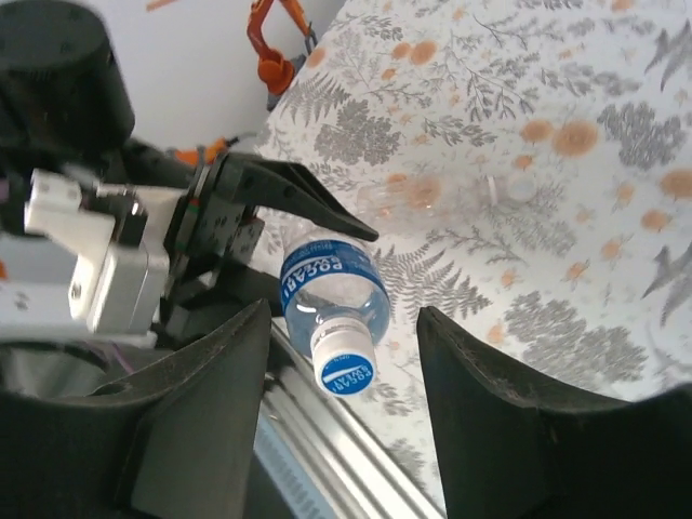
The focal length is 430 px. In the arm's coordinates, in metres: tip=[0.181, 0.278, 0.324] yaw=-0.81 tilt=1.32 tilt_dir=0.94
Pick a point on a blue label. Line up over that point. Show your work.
Blue label: at (347, 375)
Spot straight below the gripper: (540, 388)
Error right in the image ~ -0.031 m
Error up in the image ~ -0.014 m, ignoring height (the point only appears above the landing spot because of the viewpoint)
Image right, in the arm's axes = (cos(yaw), sin(yaw)) = (cos(-0.81), sin(-0.81)) = (0.689, -0.724)
Image up, in the arm's axes = (-sin(yaw), cos(yaw)) = (0.724, 0.689)
Move = error right * image right + error up * image up = -0.031 * (0.689, -0.724) + (-0.014) * (0.724, 0.689) = (-0.031, 0.013) m
Goal = tip + move = (0.181, 0.278) + (-0.031, 0.013) = (0.150, 0.291) m
Length of the move = sqrt((-0.031)**2 + 0.013**2) = 0.034 m
Lined up before moving (within 0.02 m)? 0.034 >= 0.02, so no
